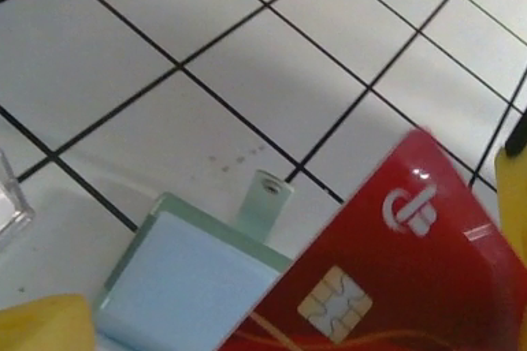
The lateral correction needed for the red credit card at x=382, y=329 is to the right.
